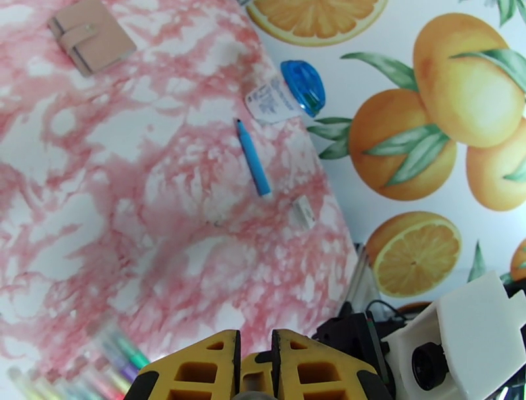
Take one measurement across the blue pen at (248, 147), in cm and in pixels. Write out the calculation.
Actual span ~ 11.6 cm
Opposite edges: (238, 119), (265, 194)
Apparent span = sqrt((265 - 238)**2 + (194 - 119)**2) = 80 px
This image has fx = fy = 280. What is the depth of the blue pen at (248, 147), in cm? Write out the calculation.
Depth = focal length * actual span / apparent span = 280 * 11.6 / 80 = 40.6 cm
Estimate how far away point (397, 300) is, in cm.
72.8
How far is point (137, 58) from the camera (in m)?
0.282
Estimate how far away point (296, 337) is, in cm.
8.1
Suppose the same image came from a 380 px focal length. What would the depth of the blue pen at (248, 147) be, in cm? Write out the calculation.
Depth = focal length * actual span / apparent span = 380 * 11.6 / 80 = 55.1 cm
